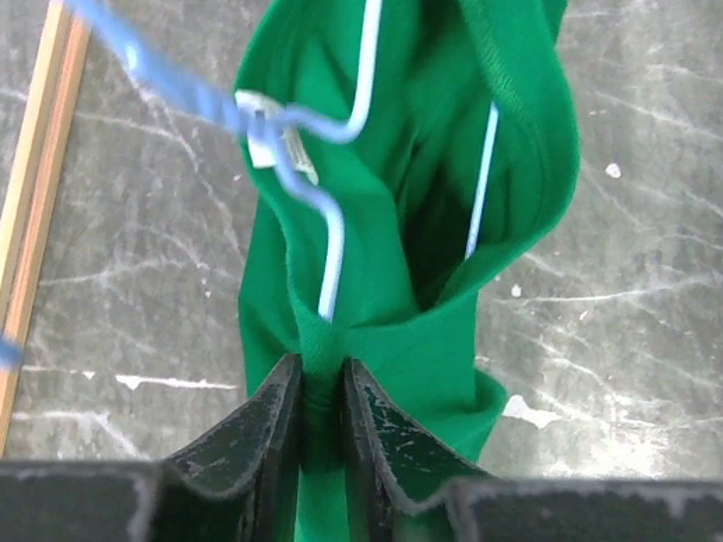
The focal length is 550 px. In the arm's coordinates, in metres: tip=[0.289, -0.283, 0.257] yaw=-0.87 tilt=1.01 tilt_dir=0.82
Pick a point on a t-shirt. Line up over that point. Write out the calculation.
T-shirt: pixel (423, 172)
Spot straight below the gripper: (334, 370)
Error right in the image ≈ 0.023 m
Error up in the image ≈ 0.093 m
Image right, in the arm's axes = (cos(yaw), sin(yaw)) = (cos(-0.87), sin(-0.87)) = (0.645, -0.764)
Image up, in the arm's axes = (-sin(yaw), cos(yaw)) = (0.764, 0.645)
Move = error right × image right + error up × image up = 0.023 × (0.645, -0.764) + 0.093 × (0.764, 0.645) = (0.086, 0.042) m
New position = tip + move = (0.289, -0.283) + (0.086, 0.042) = (0.375, -0.241) m
Length of the move = √(0.086² + 0.042²) = 0.096 m
Lined up to begin with (within 0.02 m)? 0.096 ≥ 0.02, so no
